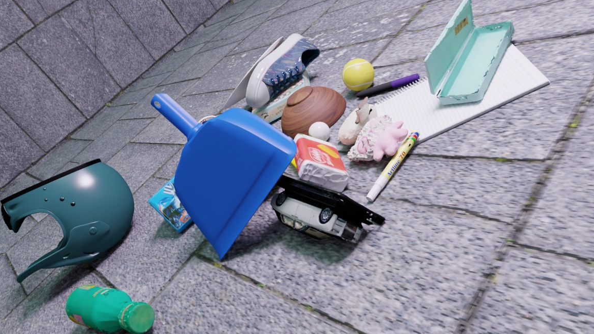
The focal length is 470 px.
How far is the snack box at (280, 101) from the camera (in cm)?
115.5
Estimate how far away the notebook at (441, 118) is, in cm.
75.9
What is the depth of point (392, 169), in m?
0.68
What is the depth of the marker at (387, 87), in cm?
89.9
